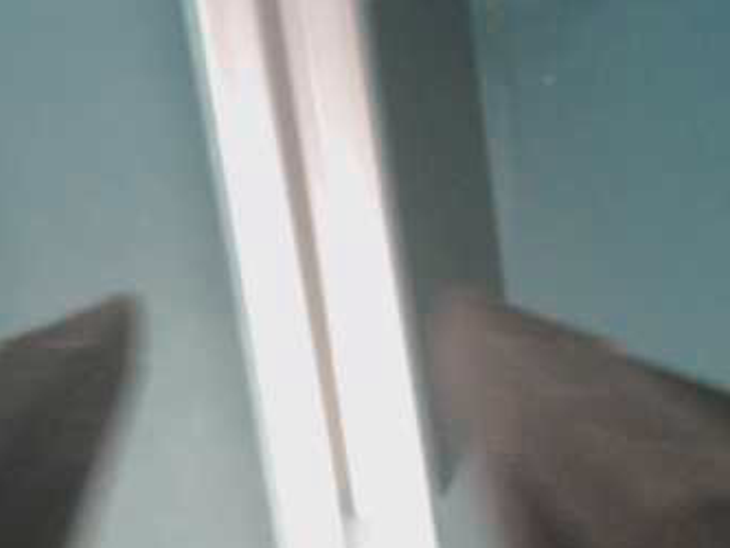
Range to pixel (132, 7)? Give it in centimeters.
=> Roughly 30.8 cm
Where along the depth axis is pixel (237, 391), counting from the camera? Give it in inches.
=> Roughly 13.2 in
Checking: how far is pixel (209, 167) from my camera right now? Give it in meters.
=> Roughly 0.318 m
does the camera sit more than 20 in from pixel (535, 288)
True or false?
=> False
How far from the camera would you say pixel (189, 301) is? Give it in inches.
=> Roughly 12.9 in
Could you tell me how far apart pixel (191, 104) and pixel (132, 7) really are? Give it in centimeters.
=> Roughly 2.5 cm
